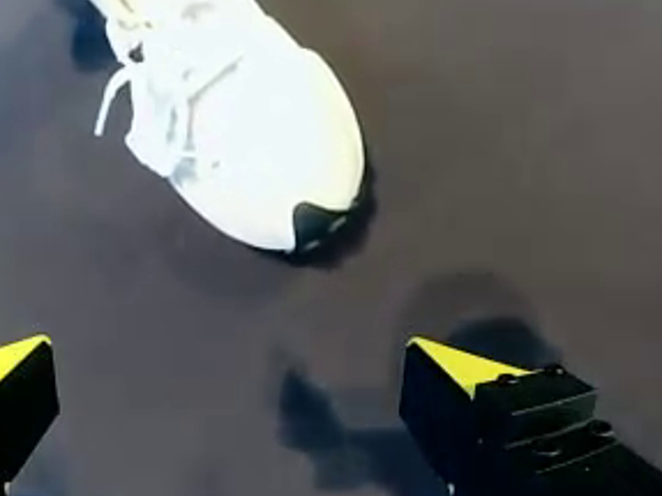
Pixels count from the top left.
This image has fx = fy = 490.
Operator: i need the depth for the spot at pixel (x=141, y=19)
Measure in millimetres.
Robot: 211 mm.
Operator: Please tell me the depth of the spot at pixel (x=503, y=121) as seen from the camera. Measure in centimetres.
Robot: 24.7 cm.
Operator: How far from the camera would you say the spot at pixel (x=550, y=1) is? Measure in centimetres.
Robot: 24.7 cm.
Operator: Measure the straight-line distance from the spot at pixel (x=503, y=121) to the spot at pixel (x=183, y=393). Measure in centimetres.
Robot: 23.6 cm.
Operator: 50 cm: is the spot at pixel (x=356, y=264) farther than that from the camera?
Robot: No.
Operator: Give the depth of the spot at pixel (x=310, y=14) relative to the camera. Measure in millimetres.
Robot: 284 mm.
